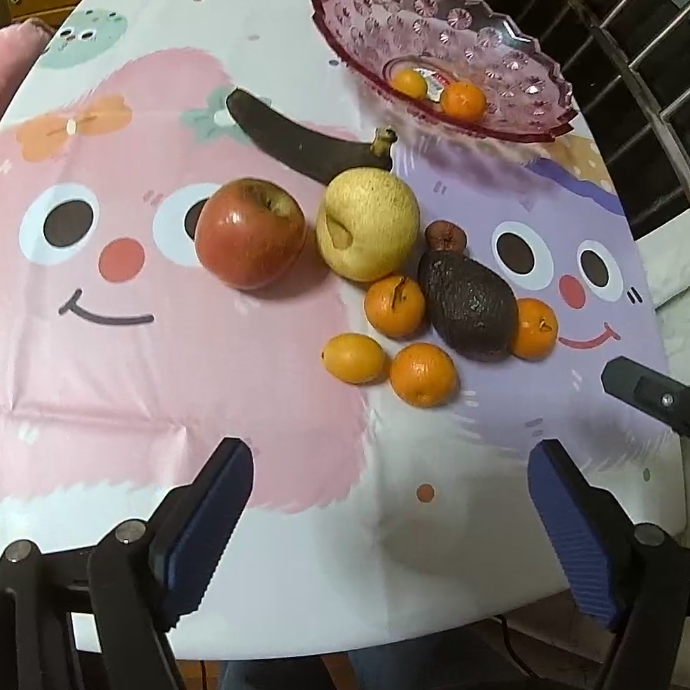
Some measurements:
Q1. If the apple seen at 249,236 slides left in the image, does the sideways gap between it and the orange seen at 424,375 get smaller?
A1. no

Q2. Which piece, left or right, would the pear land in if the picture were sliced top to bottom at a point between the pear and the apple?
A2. right

